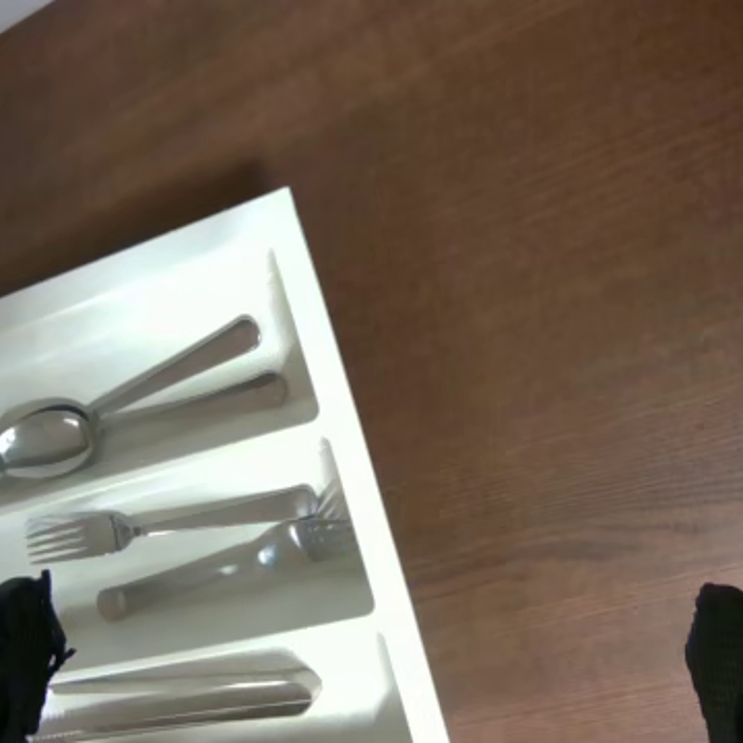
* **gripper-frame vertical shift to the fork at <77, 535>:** Down: 200mm.
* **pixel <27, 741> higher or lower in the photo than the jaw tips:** Lower.
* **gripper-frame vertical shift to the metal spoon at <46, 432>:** Down: 135mm.
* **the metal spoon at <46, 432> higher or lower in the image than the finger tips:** Higher.
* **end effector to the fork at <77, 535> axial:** 267mm.
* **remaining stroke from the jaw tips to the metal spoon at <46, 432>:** 285mm.
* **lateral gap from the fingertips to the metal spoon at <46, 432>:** Left: 200mm.
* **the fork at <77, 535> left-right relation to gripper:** Left.
